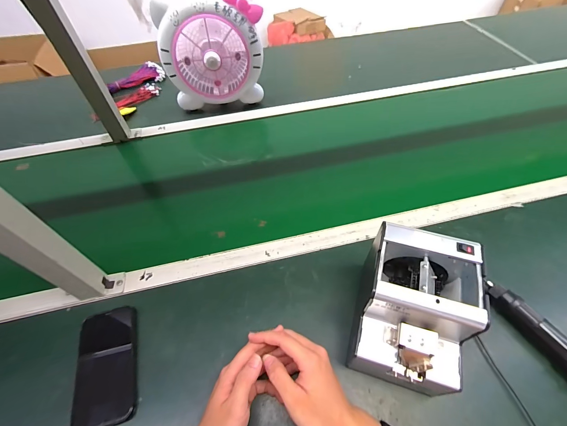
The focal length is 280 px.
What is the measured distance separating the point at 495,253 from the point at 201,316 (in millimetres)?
541

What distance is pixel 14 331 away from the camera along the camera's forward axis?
0.49m

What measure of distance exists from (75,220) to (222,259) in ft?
1.51

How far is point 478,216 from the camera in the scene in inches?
21.88

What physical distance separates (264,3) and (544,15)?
170.5 cm

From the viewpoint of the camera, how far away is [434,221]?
1.832 feet

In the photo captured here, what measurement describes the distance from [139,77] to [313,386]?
3.315ft

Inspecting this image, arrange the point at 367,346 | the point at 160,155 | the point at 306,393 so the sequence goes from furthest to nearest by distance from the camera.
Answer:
the point at 160,155
the point at 367,346
the point at 306,393

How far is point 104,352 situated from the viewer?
0.43 meters

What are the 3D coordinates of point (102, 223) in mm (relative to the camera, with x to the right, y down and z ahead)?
(-508, 31, 799)

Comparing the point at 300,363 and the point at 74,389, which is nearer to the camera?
the point at 300,363

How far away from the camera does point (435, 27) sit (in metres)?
0.91

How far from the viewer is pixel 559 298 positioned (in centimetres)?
47.8

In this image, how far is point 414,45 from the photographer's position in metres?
0.92

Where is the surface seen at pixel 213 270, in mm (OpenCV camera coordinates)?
(-128, 106, 515)

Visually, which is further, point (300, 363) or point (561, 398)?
point (561, 398)

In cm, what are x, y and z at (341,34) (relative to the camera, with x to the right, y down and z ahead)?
(46.0, -140.4, 227.3)

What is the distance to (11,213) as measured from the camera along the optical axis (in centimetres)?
32.7

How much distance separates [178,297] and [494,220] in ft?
2.00

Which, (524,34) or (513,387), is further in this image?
(524,34)

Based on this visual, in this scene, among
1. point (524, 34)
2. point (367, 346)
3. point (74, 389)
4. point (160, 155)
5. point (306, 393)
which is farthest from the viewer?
point (524, 34)

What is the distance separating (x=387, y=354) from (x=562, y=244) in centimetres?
45.3

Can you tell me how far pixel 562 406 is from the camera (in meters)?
0.37
